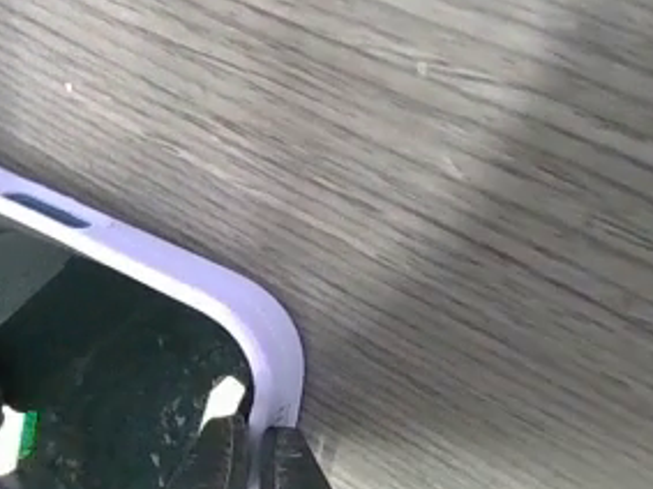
Let me check the distance from point (483, 427) to point (160, 102). I need it in metres. Digits only. Answer: 0.071
distance from camera to point (5, 183) (metres)? Digits only. Answer: 0.165
Need the farther of point (160, 102) and point (594, 324) from the camera. Answer: point (160, 102)
